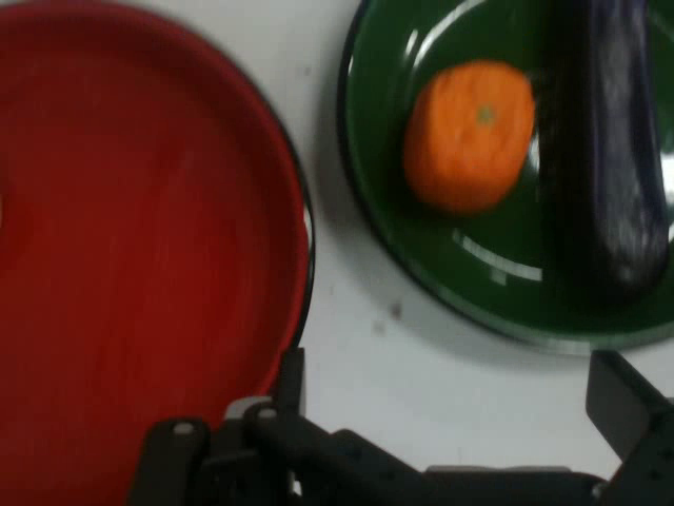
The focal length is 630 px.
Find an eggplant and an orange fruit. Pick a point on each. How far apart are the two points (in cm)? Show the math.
Eggplant: pixel (611, 158), depth ≈ 28.7 cm
Orange fruit: pixel (466, 135), depth ≈ 27.6 cm
Gap across the image ≈ 6.7 cm
Depth gap = 28.7 - 27.6 = 1.1 cm
Straight-line distance = √(gap across the image² + depth gap²) = √(6.7² + 1.1²) = 6.8 cm
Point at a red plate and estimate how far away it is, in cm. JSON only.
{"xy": [136, 265], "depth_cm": 31.6}
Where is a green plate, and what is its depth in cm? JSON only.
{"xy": [391, 210], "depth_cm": 30.6}
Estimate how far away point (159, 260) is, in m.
0.316
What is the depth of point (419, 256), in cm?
29.3
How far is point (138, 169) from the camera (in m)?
0.321
